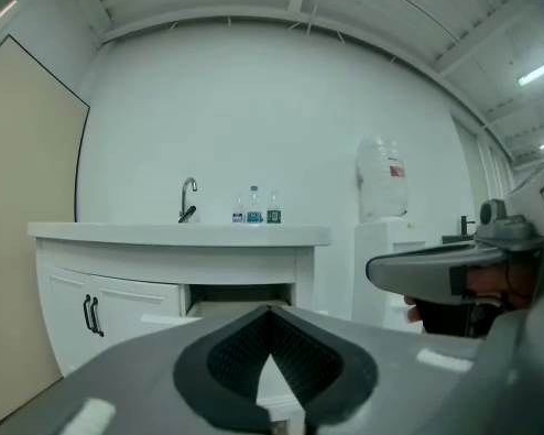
front-most of pixel <416, 228>, pixel <343, 127> = pixel <416, 228>
additional distance pixel <399, 129> beyond pixel <259, 124> (inches) = 6.1
d(pixel <416, 228>, pixel <166, 167>) (inches) = 52.3
